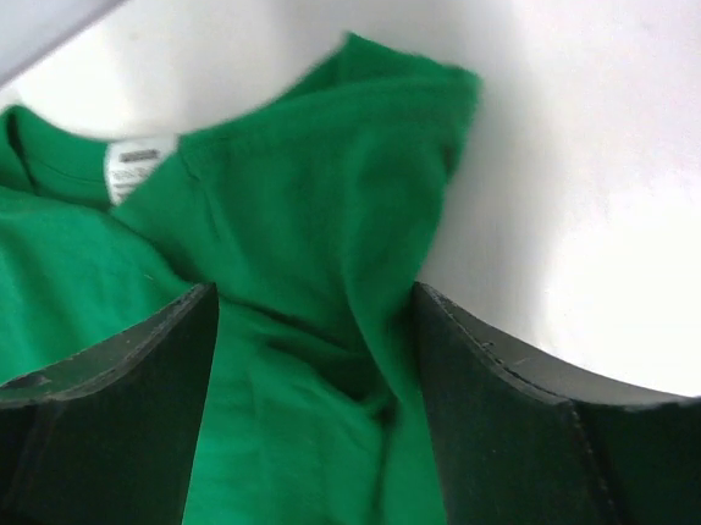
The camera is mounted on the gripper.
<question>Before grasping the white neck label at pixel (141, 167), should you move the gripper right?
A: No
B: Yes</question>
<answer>A</answer>
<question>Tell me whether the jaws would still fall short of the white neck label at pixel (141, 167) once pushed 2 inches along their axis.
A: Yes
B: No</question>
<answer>A</answer>
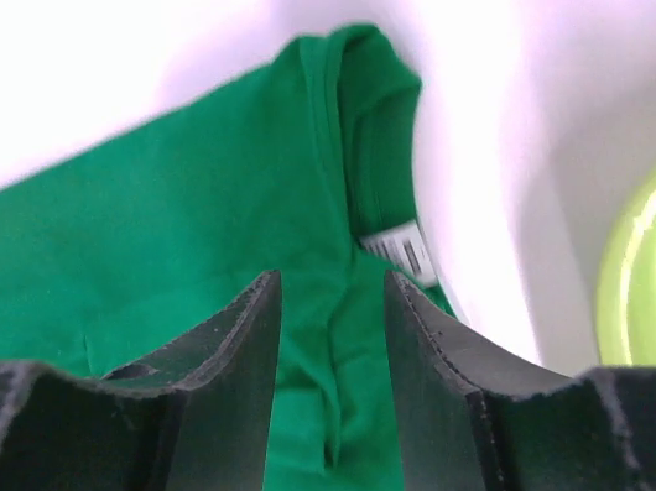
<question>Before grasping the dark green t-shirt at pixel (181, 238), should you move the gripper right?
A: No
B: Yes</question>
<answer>A</answer>
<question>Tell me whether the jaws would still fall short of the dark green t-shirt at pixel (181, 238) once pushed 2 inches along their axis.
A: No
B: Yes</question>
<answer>B</answer>
